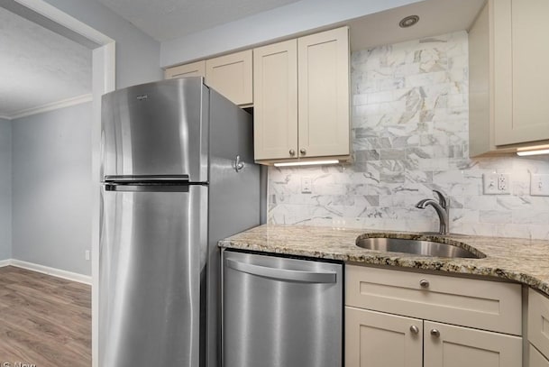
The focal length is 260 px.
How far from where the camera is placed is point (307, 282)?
1182 mm

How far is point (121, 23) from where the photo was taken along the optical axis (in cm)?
181

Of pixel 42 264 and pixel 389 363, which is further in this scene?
pixel 42 264

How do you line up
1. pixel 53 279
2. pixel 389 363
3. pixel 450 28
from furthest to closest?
pixel 53 279, pixel 450 28, pixel 389 363

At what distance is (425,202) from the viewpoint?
1.50m

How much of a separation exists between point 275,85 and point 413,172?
1091 mm

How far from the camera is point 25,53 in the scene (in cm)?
235

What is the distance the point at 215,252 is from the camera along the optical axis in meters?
1.37

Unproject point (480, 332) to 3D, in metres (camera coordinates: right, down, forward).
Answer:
(0.78, 0.57, 0.98)

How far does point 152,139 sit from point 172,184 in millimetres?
265

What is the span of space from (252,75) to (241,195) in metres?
0.85

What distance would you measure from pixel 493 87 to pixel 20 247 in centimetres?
604

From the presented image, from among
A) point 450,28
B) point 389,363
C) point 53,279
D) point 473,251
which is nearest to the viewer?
point 389,363

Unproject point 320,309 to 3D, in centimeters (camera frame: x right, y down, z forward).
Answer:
(21, 58, 118)

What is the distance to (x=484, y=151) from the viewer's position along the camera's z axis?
4.47 feet

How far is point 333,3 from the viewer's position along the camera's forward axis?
1579 millimetres

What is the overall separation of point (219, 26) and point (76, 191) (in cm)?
305

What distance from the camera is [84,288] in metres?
3.24

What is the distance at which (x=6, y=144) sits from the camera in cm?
415

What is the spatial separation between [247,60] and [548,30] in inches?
61.4

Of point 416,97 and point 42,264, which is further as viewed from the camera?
point 42,264

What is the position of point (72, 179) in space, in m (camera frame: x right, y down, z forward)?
(-2.78, -0.05, 3.52)
